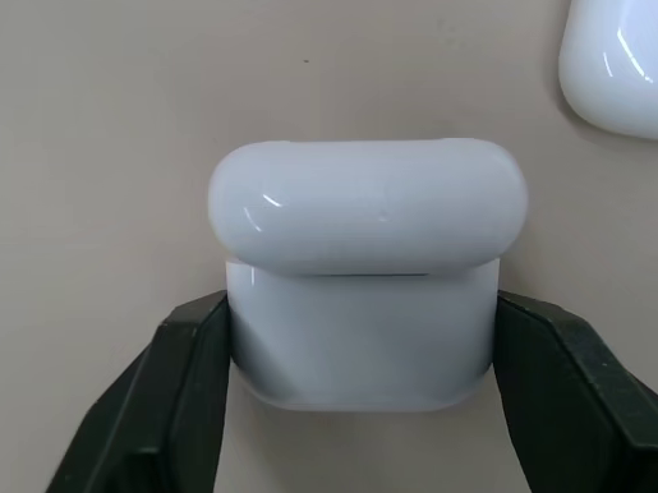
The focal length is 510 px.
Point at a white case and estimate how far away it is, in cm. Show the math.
Position in the image: (363, 282)
Endpoints: (226, 279), (498, 273)
Size in pixels = sqrt((498 - 226)^2 + (279 - 273)^2) = 272 px
Actual size: about 4.6 cm
Distance from the camera = focal length * actual size / size in pixels = 510 * 4.6 / 272 = 8.6 cm
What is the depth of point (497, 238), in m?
0.073
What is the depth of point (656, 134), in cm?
9.6
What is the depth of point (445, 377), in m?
0.087
